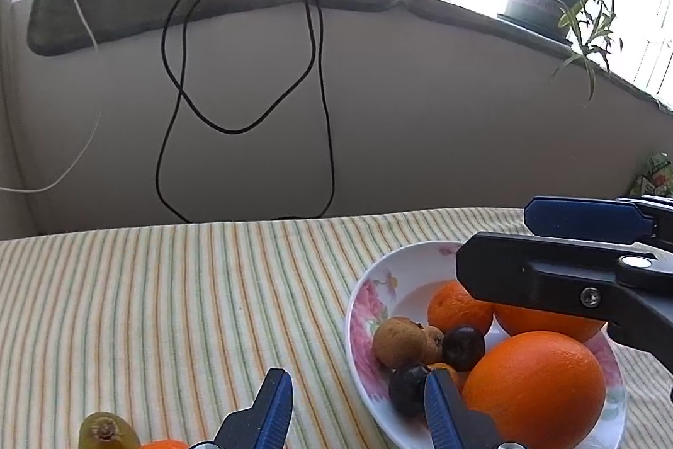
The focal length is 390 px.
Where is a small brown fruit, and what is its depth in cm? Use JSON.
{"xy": [399, 342], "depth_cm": 17.6}
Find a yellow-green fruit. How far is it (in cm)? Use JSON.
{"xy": [109, 442], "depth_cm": 12.6}
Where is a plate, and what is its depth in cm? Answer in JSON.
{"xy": [399, 285], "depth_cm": 23.4}
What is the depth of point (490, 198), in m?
0.643
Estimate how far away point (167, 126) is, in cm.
38.2
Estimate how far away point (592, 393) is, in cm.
14.6
